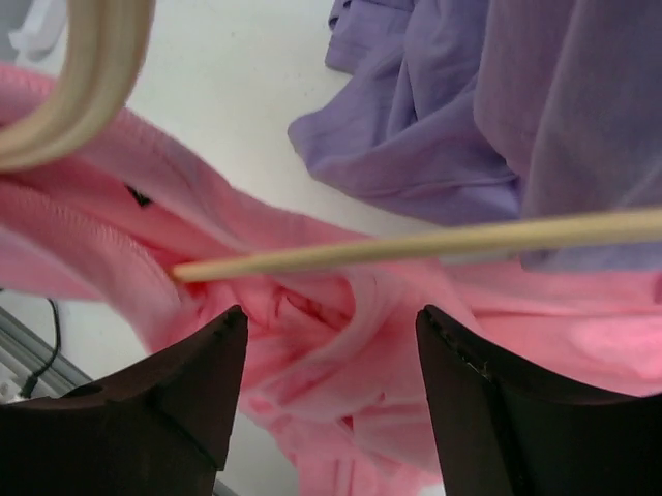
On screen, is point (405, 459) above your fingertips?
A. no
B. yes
A
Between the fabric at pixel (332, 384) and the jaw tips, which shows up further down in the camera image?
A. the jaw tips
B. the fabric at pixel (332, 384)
B
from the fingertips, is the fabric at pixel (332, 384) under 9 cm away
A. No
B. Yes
B
